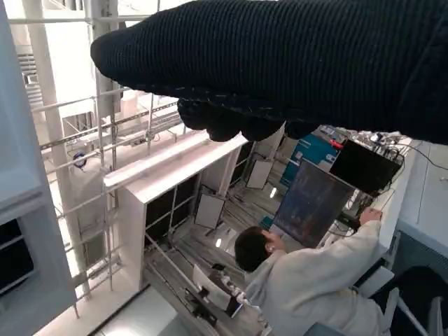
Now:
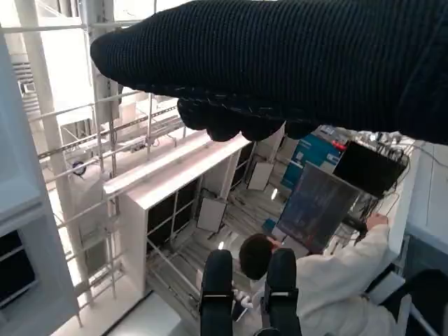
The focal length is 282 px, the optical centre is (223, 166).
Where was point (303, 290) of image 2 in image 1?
[294, 282]
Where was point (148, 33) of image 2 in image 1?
on the gripper
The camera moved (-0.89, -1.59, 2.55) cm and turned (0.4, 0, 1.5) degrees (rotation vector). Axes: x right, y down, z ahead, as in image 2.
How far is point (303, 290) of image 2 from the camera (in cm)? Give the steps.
Same point in image 1: (294, 282)
Lens distortion: small
Without the rotation = (294, 282) rotated by (-0.4, 0, -1.5) degrees = (297, 282)
Shift in y = 282 - 290 = -8 px, too small to triangulate
Depth by eye ≈ 82.5 cm
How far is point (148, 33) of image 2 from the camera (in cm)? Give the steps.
Same point in image 1: it moves with the camera, so can't triangulate
Depth by eye ≈ 7.4 cm
